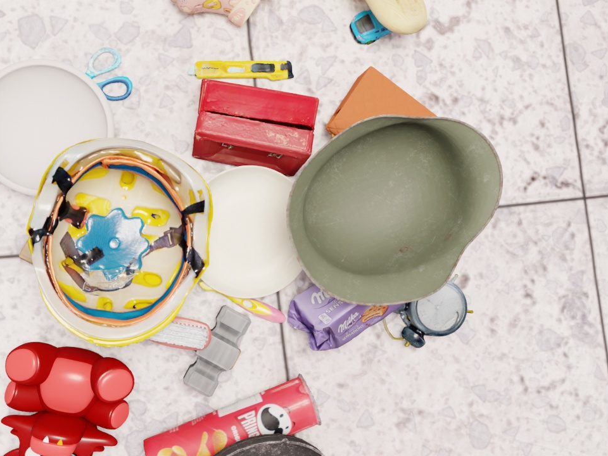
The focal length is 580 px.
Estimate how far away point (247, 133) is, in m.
0.722
